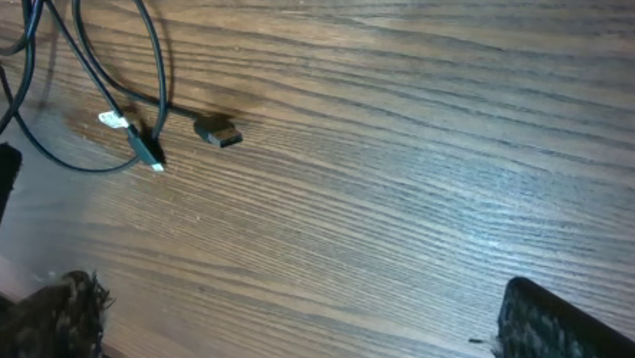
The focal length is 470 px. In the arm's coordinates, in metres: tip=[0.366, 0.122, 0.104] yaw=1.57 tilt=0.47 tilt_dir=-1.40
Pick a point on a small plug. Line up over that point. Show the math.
Small plug: pixel (214, 128)
Going straight down, the gripper lands at: (438, 94)
Gap right in the image ~ -0.100 m
Gap up in the image ~ -0.034 m
Image right, in the arm's axes = (cos(yaw), sin(yaw)) = (cos(1.57), sin(1.57)) = (0.001, 1.000)
Image up, in the arm's axes = (-sin(yaw), cos(yaw)) = (-1.000, 0.001)
Move = gap right * image right + gap up * image up = -0.100 * (0.001, 1.000) + (-0.034) * (-1.000, 0.001) = (0.034, -0.100) m
Goal = tip + move = (0.366, 0.122) + (0.034, -0.100) = (0.400, 0.022) m
Length of the move = sqrt(0.034**2 + (-0.100)**2) = 0.106 m
Lined up before the move (within 0.02 m)? 0.106 >= 0.02, so no
